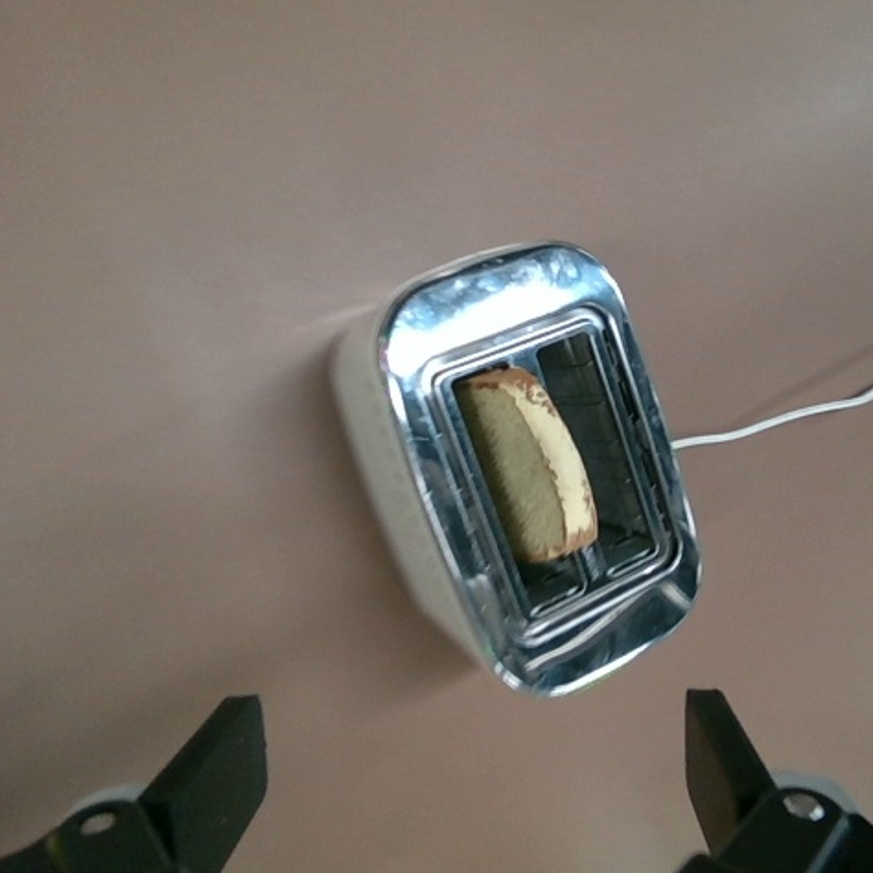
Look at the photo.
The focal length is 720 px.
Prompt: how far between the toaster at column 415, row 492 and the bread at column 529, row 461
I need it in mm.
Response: 63 millimetres

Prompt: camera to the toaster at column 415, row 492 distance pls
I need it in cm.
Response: 37.6 centimetres

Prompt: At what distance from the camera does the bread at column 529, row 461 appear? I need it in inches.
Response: 14.4 inches

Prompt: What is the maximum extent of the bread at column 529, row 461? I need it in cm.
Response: 10.3 centimetres

